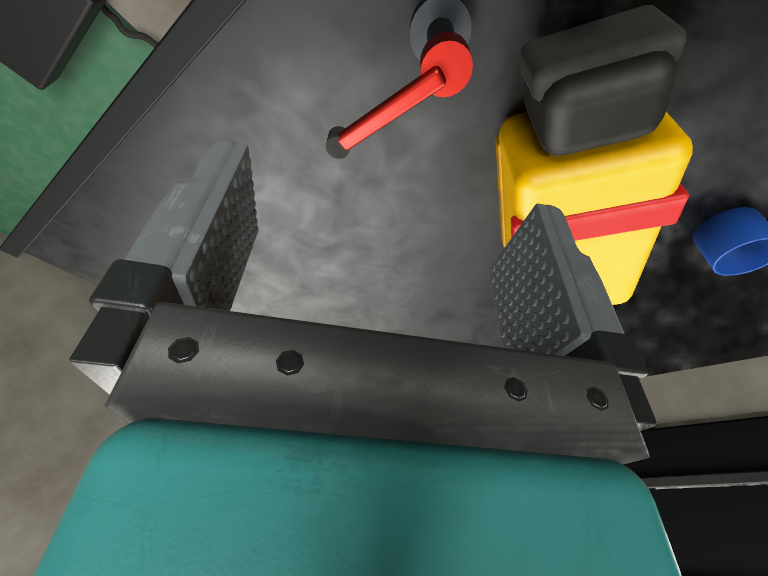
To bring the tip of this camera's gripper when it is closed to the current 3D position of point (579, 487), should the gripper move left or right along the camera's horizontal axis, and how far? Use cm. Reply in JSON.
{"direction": "right", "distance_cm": 3.1}

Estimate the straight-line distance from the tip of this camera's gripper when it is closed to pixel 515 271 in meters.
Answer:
0.050

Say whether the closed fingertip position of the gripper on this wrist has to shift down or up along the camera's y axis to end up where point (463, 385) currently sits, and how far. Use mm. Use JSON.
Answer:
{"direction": "down", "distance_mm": 44}

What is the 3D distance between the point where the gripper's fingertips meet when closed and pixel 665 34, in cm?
24.9

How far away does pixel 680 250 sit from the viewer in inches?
19.49

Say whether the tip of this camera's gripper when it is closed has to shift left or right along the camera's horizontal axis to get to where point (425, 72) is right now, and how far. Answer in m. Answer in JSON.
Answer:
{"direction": "right", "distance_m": 0.027}

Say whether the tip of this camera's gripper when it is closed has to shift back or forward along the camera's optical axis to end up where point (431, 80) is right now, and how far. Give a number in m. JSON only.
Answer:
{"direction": "forward", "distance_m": 0.117}

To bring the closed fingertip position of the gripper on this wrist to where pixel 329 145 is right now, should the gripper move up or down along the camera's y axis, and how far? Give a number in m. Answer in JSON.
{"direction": "up", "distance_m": 0.091}

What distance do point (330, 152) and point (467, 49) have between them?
125 mm

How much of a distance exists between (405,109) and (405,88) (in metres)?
0.014

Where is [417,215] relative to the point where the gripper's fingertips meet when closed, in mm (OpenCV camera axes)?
(42, -69, 331)

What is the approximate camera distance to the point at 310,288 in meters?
0.598

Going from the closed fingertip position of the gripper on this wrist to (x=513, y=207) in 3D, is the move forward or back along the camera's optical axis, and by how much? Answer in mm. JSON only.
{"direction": "forward", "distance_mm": 201}

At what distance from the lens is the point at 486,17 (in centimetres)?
28.8

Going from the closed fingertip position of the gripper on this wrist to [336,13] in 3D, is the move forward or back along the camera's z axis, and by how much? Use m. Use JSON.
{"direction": "forward", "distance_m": 0.161}

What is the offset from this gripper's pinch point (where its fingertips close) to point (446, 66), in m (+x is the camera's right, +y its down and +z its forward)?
(0.042, -0.128, 0.115)

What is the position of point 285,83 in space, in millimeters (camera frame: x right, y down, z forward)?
(-93, -194, 334)

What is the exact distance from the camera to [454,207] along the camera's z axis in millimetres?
447

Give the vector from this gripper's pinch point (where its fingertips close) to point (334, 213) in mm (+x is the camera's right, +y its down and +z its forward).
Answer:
(-67, -72, 333)

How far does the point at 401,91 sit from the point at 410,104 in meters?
0.011
